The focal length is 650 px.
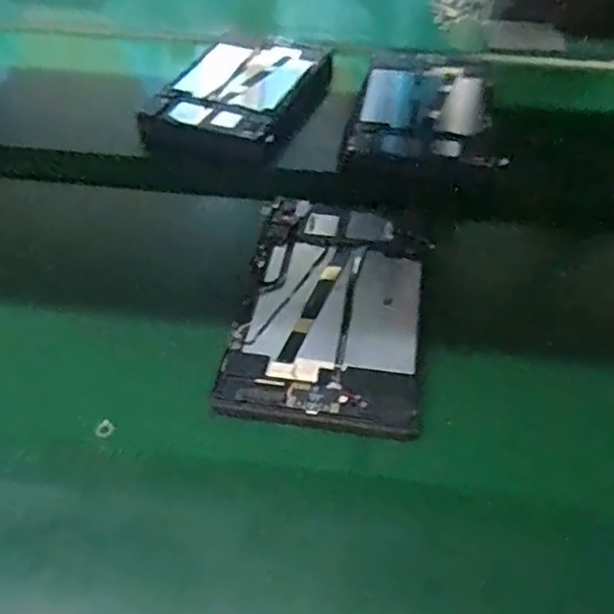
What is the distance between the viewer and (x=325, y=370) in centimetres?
48.4

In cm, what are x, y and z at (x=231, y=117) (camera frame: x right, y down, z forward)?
(-8.4, -21.1, 71.8)

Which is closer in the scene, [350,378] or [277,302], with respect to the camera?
[350,378]

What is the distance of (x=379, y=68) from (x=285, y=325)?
1.380 ft

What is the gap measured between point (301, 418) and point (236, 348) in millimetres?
80

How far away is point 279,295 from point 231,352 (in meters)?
0.072

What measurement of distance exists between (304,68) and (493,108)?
23.0 cm

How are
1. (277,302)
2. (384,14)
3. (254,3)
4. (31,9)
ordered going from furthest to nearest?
(384,14) > (254,3) > (31,9) > (277,302)

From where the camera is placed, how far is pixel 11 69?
3.165 ft

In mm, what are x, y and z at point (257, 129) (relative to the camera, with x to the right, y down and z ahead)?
(-54, -193, 699)

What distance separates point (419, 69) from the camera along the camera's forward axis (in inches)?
31.08

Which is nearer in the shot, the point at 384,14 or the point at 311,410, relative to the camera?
the point at 311,410

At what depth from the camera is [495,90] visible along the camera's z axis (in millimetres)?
756

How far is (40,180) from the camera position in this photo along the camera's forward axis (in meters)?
0.721

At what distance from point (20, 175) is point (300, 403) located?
1.484ft

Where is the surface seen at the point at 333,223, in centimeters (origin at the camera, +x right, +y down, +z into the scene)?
(2.5, -7.8, 60.5)

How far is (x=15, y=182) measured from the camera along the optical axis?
2.342 feet

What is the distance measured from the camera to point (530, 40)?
2.913ft

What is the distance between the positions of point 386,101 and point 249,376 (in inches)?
16.02

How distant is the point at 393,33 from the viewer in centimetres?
126.3

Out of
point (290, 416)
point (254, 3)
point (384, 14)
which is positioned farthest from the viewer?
point (384, 14)

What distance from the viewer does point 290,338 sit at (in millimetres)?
508

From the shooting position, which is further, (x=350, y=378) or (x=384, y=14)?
(x=384, y=14)
